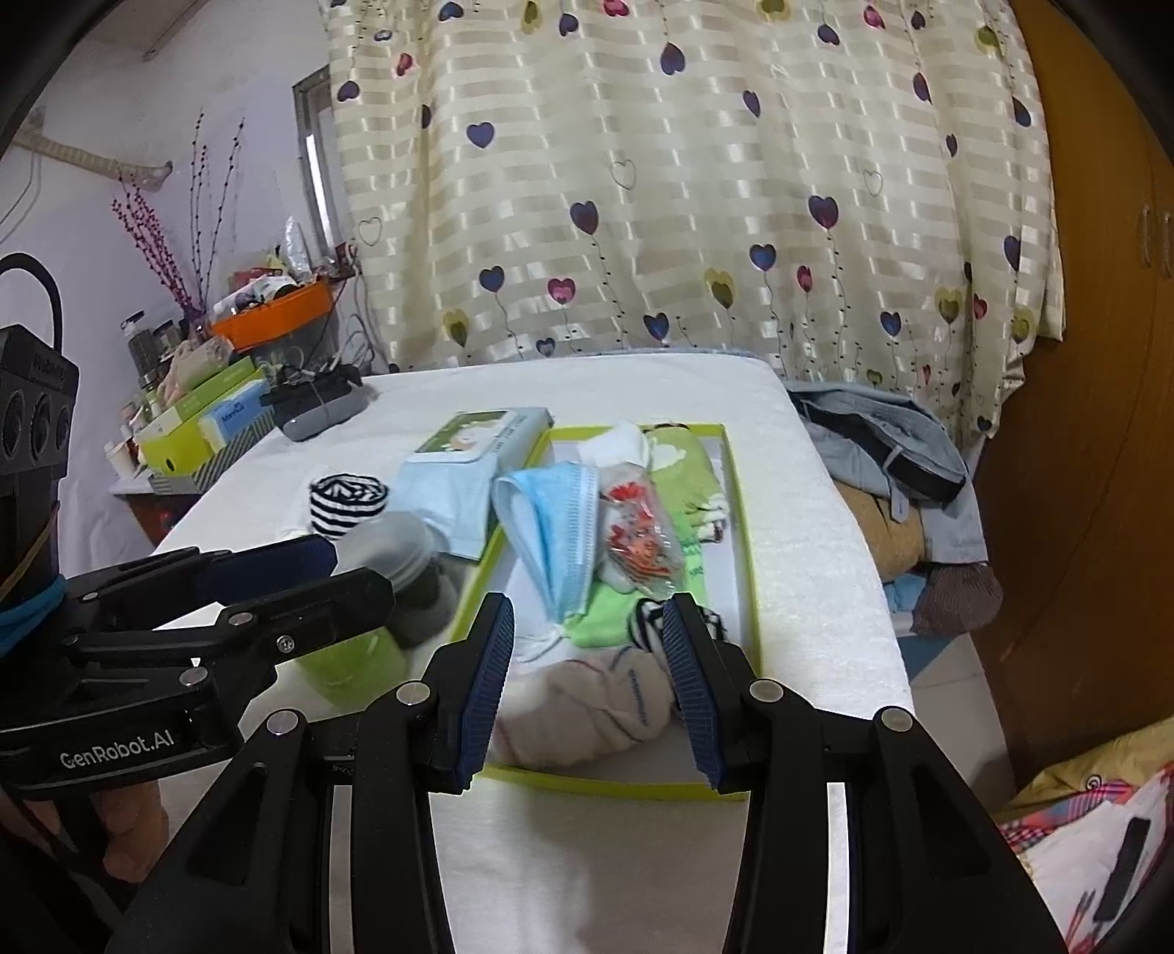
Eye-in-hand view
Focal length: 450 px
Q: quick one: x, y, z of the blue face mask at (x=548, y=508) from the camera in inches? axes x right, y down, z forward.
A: (-0.7, 0.3, 9.2)
